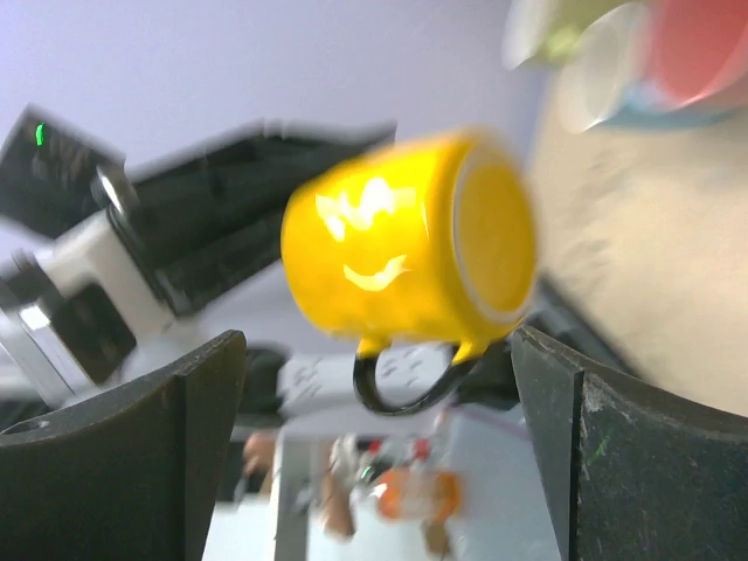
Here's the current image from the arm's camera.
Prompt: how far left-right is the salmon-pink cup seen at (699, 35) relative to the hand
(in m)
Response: Around 0.181 m right.

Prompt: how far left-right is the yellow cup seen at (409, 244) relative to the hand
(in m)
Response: Around 0.011 m right.

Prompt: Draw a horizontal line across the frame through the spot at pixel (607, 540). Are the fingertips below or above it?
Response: The fingertips appear above the spot at pixel (607, 540) in the frame.

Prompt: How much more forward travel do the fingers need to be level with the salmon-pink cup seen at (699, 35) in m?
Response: Looks like 0.189 m.

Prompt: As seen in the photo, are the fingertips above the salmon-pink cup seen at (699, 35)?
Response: No.

